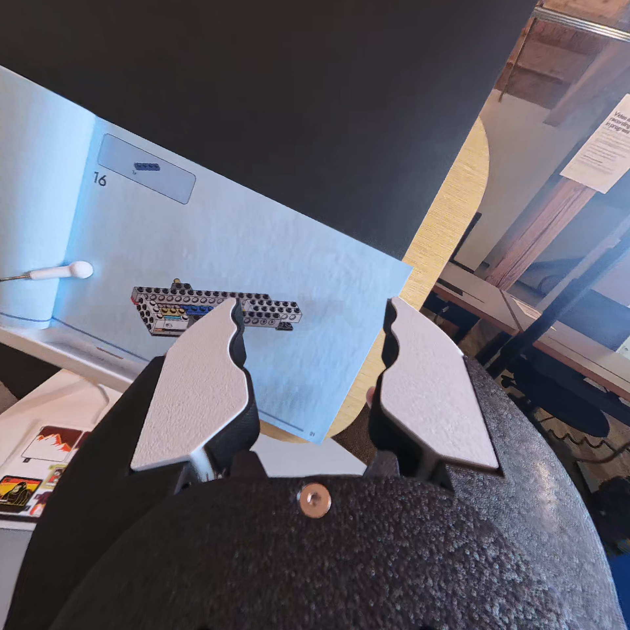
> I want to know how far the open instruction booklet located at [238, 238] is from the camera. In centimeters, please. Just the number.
14.7
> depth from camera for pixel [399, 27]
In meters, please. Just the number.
0.123
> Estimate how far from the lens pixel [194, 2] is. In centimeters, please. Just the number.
13.1
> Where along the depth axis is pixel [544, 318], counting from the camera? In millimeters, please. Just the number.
1003
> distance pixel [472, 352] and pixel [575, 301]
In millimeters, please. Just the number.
1968
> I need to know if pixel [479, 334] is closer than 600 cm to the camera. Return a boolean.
true
